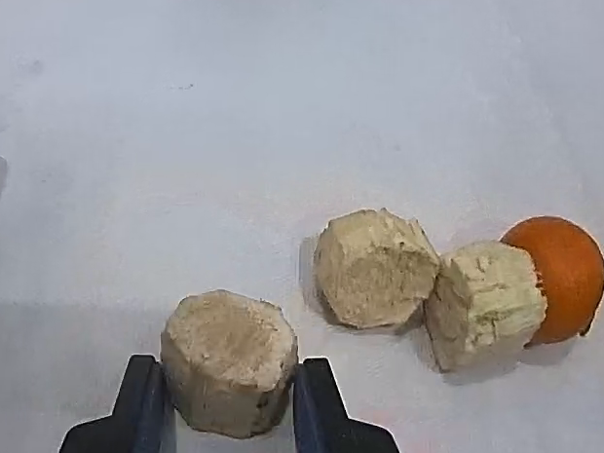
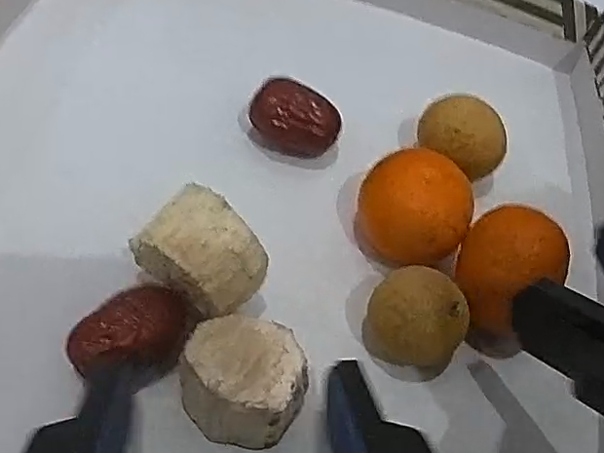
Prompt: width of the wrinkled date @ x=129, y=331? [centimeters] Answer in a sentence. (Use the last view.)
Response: A gripper closing on the wrinkled date @ x=129, y=331 needs an opening of about 1.8 centimetres.

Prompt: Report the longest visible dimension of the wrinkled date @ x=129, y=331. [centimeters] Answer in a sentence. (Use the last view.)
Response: In real life, the wrinkled date @ x=129, y=331 is about 3.0 centimetres long.

